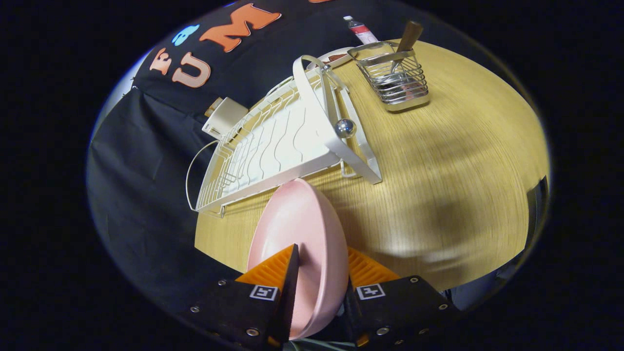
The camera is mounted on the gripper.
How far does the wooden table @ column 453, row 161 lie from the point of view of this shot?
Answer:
12.2 centimeters
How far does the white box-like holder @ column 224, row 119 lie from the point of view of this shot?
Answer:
51.8 centimeters
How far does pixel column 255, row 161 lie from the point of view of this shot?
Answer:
34.9 centimeters
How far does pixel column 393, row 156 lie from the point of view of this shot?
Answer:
17.3 centimeters
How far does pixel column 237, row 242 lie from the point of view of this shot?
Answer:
28.3 centimeters
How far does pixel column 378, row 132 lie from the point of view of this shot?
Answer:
19.9 centimeters
